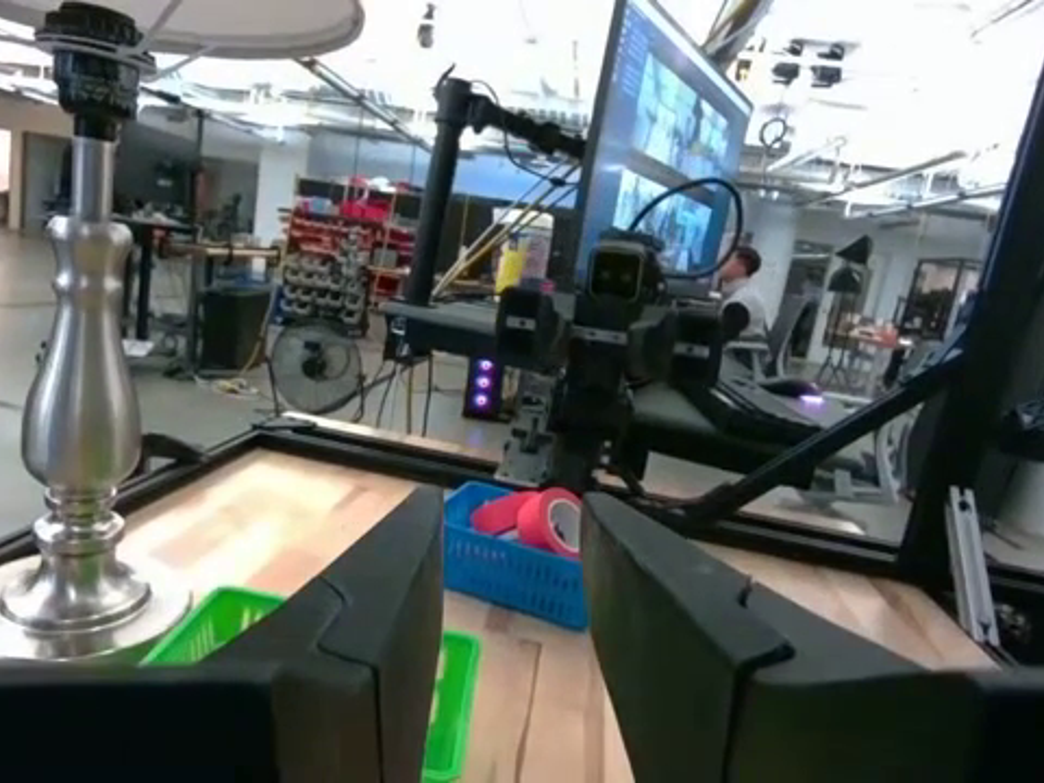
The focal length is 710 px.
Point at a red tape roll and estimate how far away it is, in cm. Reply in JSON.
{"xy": [547, 520], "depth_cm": 51.5}
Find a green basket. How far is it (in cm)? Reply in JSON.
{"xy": [233, 607], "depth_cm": 37.3}
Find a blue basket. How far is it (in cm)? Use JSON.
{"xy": [503, 573], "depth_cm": 50.4}
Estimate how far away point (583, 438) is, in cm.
61.1
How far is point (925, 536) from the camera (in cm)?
64.7
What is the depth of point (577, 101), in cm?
388.7
